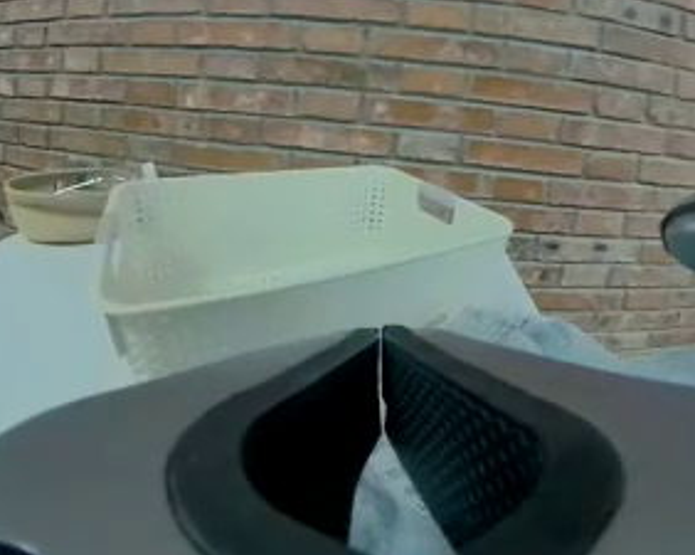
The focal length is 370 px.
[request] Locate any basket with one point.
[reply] <274, 262>
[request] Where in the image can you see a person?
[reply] no person visible
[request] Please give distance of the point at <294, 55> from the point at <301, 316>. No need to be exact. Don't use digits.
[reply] five hundred five millimetres
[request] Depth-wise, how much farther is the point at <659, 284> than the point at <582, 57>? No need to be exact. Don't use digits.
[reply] two hundred one millimetres
